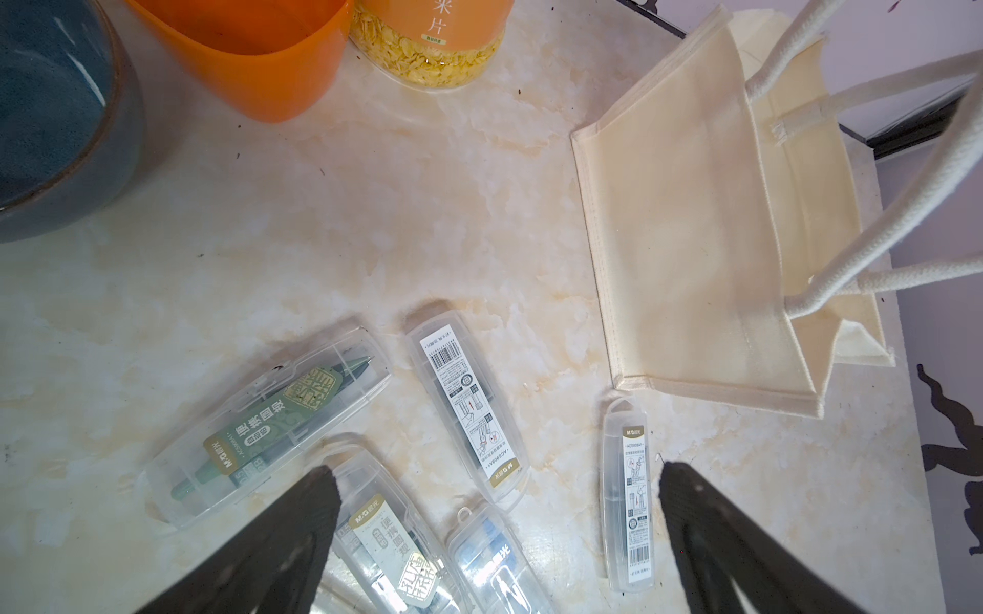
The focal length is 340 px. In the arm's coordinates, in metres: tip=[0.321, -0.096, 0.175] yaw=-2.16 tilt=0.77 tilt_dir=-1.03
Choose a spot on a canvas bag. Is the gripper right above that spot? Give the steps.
Canvas bag: at (728, 241)
Spot straight below the gripper: (406, 420)
Offset right in the picture ≈ 0.173 m
Offset up in the picture ≈ 0.103 m
Picture right, in the arm's axes = (cos(yaw), sin(yaw)) = (cos(-2.16), sin(-2.16)) = (-0.556, -0.831)
Picture up, in the arm's axes = (-sin(yaw), cos(yaw)) = (0.831, -0.556)
Move = offset right × picture right + offset up × picture up = 0.173 × (-0.556, -0.831) + 0.103 × (0.831, -0.556) = (-0.011, -0.201) m
Target = tip + move = (0.321, -0.096) + (-0.011, -0.201) = (0.310, -0.297) m
Distance to move = √((-0.011)² + (-0.201)²) = 0.201 m
Lined up (within 0.02 m)? 0.201 ≥ 0.02, so no
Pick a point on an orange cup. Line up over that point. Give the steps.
Orange cup: at (284, 75)
Spot straight below the gripper: (406, 420)
Offset right in the picture ≈ -0.085 m
Offset up in the picture ≈ 0.185 m
Picture right, in the arm's axes = (cos(yaw), sin(yaw)) = (cos(-2.16), sin(-2.16)) = (-0.556, -0.831)
Picture up, in the arm's axes = (-sin(yaw), cos(yaw)) = (0.831, -0.556)
Move = offset right × picture right + offset up × picture up = -0.085 × (-0.556, -0.831) + 0.185 × (0.831, -0.556) = (0.201, -0.032) m
Target = tip + move = (0.321, -0.096) + (0.201, -0.032) = (0.522, -0.128) m
Distance to move = √(0.201² + (-0.032)²) = 0.204 m
Lined up before the move (within 0.02 m)? 0.204 ≥ 0.02, so no
